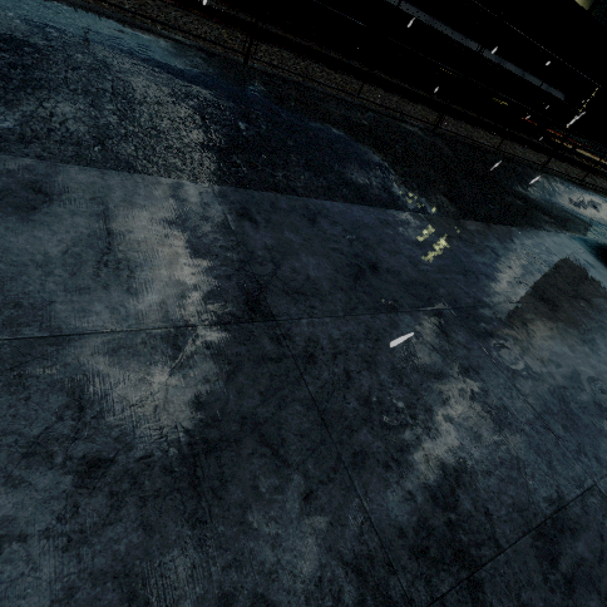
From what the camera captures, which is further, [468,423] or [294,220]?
[294,220]

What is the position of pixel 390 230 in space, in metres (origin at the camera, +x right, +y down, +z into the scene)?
(0.74, -0.63, 3.31)

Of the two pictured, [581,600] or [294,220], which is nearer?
[581,600]

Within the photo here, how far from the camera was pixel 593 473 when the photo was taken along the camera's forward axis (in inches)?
81.7

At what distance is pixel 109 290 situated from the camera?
178cm

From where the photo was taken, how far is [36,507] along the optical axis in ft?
3.83

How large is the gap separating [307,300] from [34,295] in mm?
1220

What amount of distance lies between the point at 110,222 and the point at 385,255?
181 cm

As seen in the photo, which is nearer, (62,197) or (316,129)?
(62,197)

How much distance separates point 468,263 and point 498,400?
5.08 feet

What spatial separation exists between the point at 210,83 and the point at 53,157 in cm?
238

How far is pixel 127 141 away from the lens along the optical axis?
11.7ft

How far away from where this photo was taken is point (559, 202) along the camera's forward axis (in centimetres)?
950

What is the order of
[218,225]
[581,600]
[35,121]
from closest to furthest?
1. [581,600]
2. [218,225]
3. [35,121]

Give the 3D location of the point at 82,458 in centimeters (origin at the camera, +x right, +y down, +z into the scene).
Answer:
(-66, 46, 129)

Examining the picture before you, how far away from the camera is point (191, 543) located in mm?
1229

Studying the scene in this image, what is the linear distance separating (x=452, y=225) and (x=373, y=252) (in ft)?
5.02

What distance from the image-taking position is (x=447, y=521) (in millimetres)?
1573

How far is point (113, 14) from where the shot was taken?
525 centimetres

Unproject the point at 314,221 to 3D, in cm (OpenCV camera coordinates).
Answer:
(9, -61, 292)

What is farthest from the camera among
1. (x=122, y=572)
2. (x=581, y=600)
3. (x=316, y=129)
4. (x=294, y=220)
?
(x=316, y=129)

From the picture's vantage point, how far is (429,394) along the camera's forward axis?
205 centimetres

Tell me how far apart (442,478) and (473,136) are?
940 cm
